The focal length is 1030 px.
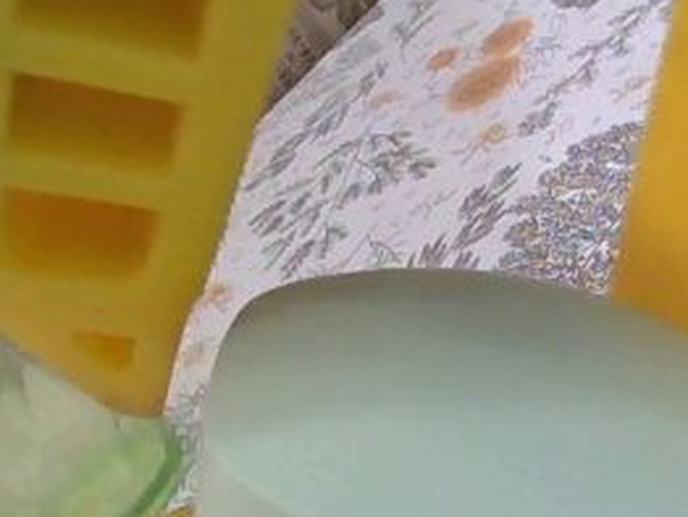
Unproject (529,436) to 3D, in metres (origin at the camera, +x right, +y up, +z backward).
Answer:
(0.011, -0.010, -0.060)

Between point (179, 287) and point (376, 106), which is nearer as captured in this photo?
point (179, 287)

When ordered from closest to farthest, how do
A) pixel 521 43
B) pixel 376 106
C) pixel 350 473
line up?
pixel 350 473 < pixel 521 43 < pixel 376 106

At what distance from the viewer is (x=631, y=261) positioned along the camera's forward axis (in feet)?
0.339

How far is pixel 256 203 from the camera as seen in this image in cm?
52.0

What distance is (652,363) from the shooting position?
70 mm

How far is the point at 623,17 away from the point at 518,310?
404mm

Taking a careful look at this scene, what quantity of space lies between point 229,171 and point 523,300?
0.026 meters

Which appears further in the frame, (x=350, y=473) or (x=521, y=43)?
(x=521, y=43)

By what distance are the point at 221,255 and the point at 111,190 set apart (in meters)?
0.429

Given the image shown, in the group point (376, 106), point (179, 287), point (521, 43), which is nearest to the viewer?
point (179, 287)

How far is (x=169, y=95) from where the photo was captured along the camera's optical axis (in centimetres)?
6.2

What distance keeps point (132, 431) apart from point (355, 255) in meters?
0.117

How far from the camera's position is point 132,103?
0.067 m

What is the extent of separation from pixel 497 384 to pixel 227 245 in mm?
438

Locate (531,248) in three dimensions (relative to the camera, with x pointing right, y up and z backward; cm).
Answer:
(6.6, 0.4, -35.4)

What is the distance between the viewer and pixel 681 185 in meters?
0.095

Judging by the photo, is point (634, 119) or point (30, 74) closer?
point (30, 74)

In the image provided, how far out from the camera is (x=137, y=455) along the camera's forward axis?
1.160ft

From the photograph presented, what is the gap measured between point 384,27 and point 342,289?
555 millimetres

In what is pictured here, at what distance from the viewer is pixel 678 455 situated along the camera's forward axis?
2.34 inches

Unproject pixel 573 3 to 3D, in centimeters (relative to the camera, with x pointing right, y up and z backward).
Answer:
(11.3, 12.6, -49.0)

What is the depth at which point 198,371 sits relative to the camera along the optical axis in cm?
41.9
